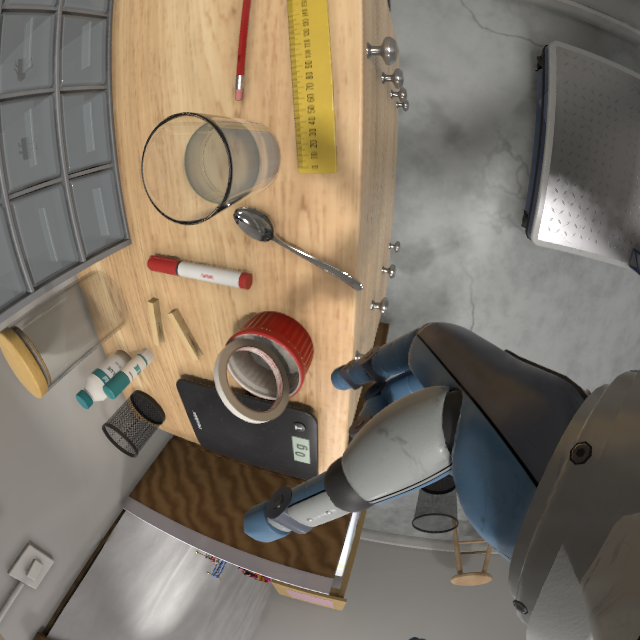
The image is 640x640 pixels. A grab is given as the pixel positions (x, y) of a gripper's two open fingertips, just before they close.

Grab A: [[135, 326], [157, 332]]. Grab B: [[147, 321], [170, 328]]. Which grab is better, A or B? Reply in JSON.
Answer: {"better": "B", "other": "finger_hits_object"}

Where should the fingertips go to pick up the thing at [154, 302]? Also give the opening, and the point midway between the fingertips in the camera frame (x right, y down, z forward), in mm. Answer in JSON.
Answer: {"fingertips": [[147, 315], [169, 327]], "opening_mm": 40, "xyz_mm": [-219, 2, 402]}

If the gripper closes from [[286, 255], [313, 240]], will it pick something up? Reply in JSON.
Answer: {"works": true}

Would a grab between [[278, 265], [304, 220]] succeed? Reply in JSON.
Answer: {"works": true}

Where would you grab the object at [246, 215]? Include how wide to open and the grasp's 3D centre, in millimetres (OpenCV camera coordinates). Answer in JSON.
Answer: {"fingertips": [[281, 253], [296, 230]], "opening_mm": 29, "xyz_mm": [-29, -72, 291]}

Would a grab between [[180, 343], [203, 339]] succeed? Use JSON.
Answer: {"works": true}

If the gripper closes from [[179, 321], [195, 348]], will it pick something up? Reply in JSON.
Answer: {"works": false, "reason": "too_narrow"}

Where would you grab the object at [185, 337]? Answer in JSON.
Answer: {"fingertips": [[176, 336], [199, 333]]}

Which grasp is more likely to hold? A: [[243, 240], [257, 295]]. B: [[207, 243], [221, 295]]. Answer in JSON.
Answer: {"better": "B", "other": "off_balance"}

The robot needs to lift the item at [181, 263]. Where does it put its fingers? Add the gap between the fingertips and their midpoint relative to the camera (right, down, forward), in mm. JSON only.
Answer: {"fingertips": [[196, 252], [198, 283]], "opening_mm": 38, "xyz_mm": [-134, -56, 335]}

